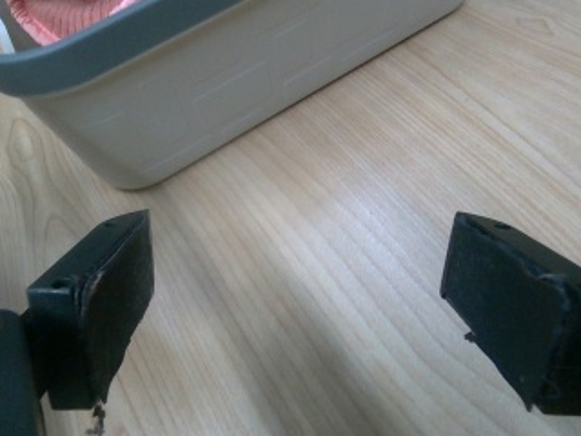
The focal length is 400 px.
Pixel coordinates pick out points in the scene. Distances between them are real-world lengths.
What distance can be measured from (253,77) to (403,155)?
0.08 meters

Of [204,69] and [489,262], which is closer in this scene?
[489,262]

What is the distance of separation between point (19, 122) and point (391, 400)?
0.27 meters

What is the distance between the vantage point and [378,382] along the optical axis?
0.470 feet

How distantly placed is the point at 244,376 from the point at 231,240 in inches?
2.35

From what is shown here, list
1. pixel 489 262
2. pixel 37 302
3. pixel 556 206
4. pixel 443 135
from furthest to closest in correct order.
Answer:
pixel 443 135, pixel 556 206, pixel 489 262, pixel 37 302

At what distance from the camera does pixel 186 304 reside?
167 mm

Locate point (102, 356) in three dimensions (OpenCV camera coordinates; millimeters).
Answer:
(-31, 23, 63)

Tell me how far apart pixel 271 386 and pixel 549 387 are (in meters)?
0.10

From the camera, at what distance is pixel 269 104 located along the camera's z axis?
0.20 metres

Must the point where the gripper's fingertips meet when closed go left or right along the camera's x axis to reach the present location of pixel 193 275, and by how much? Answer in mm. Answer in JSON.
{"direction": "left", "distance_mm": 43}

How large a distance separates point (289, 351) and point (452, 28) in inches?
8.11

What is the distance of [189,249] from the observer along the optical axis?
0.591ft

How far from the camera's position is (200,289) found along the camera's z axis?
169 mm

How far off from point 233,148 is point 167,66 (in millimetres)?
64

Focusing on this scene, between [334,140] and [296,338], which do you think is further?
[334,140]

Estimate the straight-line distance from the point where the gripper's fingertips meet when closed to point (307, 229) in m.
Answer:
0.07

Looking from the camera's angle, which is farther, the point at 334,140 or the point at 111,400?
the point at 334,140

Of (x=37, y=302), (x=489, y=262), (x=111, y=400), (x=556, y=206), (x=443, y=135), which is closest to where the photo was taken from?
(x=37, y=302)

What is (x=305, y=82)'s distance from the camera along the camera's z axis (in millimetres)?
209

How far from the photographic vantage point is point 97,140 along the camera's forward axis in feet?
0.54

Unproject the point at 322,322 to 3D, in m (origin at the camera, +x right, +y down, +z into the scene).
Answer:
(0.012, 0.041, 0.157)

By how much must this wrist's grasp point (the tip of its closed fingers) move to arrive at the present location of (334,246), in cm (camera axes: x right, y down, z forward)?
(1.9, 0.6, 6.0)

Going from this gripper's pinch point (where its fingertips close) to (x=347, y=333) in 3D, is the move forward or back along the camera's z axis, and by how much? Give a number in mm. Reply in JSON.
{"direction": "forward", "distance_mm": 41}

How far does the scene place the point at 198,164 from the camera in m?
0.21

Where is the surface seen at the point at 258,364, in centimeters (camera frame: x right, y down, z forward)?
(-1.2, 5.6, 15.1)

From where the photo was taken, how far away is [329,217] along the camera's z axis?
18.1 cm
